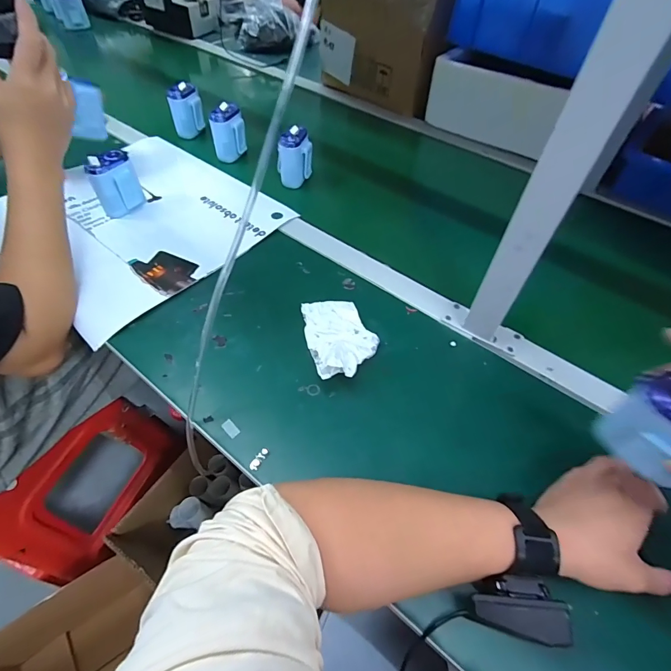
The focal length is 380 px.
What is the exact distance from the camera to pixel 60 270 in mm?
474

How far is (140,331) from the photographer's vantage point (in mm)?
480

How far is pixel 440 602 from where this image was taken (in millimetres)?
330

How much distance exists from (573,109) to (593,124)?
19 millimetres

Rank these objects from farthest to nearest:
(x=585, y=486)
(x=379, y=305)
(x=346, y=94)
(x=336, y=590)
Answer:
(x=346, y=94) → (x=379, y=305) → (x=585, y=486) → (x=336, y=590)

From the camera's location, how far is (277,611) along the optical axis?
0.211 meters

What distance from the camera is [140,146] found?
2.405 ft

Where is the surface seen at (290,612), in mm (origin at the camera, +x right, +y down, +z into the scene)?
(-26, 160, 220)

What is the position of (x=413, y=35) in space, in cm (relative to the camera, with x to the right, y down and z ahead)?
(15.6, -60.1, 76.4)

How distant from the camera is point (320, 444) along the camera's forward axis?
0.422 metres

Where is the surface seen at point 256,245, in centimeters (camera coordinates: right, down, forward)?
(-12.2, -13.9, 58.6)

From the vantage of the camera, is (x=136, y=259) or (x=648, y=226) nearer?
(x=136, y=259)

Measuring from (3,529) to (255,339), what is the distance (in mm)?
574

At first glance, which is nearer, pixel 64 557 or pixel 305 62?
pixel 64 557

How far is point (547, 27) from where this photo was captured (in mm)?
655

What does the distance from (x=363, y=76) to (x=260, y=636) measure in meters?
1.013

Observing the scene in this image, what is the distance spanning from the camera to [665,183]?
2.051 feet

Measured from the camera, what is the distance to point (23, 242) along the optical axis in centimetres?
44.1

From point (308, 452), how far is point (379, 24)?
861 millimetres

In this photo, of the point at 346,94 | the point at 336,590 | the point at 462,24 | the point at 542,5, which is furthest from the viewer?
the point at 346,94

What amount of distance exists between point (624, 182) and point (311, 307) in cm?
60.8

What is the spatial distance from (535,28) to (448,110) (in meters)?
0.184
